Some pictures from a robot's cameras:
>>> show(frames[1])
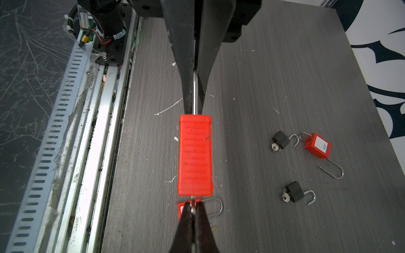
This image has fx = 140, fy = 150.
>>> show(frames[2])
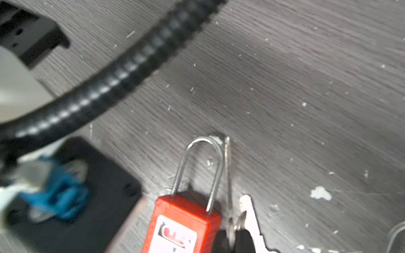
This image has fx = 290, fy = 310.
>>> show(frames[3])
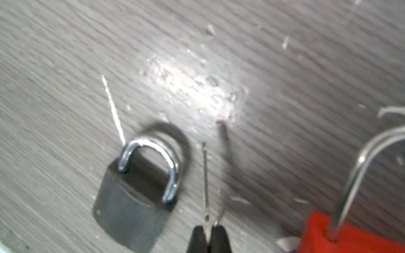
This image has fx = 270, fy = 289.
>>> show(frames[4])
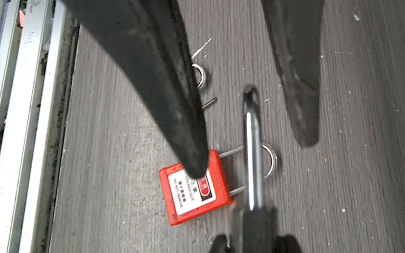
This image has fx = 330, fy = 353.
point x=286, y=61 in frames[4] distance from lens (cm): 7.8
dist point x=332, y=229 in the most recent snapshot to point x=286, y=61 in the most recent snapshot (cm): 20.5
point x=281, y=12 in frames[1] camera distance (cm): 50.4
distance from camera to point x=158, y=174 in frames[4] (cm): 28.6
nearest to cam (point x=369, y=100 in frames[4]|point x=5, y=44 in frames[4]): point x=369, y=100 in frames[4]
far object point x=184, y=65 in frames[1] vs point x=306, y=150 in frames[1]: point x=306, y=150 in frames[1]
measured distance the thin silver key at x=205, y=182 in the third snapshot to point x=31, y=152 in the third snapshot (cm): 9.7
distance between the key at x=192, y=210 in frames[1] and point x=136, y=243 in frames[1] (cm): 24.2
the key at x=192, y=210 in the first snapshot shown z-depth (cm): 8.3
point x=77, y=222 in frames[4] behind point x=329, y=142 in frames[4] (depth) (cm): 3.9
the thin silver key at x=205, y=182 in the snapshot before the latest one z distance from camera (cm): 10.7
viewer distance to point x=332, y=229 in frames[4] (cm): 24.8
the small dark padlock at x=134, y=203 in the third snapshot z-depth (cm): 11.1
